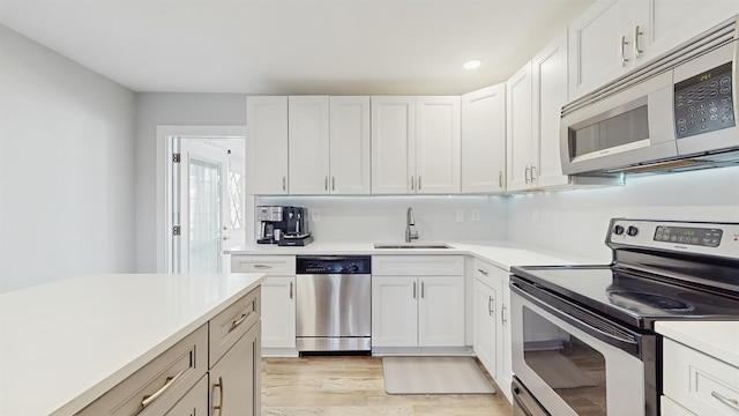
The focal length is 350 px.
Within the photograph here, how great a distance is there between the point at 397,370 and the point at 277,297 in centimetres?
109

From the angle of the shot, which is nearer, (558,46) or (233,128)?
(558,46)

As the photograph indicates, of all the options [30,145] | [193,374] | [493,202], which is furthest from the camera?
[493,202]

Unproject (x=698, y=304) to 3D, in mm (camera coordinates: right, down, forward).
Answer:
(1028, 302, 1107)

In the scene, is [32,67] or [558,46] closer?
[558,46]

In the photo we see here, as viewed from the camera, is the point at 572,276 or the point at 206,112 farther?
the point at 206,112

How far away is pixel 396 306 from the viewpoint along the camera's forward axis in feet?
9.41

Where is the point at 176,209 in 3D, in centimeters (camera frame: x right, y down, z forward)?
(-196, 2, 358)

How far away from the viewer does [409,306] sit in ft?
9.39

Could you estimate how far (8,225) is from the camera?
2.28 m

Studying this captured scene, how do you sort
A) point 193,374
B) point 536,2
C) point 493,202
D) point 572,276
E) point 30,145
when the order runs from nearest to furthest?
point 193,374 < point 572,276 < point 536,2 < point 30,145 < point 493,202

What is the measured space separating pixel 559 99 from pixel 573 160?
0.43 m

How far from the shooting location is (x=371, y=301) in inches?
113

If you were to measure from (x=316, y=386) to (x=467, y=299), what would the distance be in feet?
4.29

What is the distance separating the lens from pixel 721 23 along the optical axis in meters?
1.04

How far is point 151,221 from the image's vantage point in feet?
11.5

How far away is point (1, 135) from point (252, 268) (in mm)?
1778

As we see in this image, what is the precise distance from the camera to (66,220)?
2.71 meters

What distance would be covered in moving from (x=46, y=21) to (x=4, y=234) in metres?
1.36

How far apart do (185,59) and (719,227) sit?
3.28 m

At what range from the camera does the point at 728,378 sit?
765 mm

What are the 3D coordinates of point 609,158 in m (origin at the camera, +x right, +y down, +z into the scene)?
(1.01, -0.21, 1.49)

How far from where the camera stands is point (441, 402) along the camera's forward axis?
2.25 m
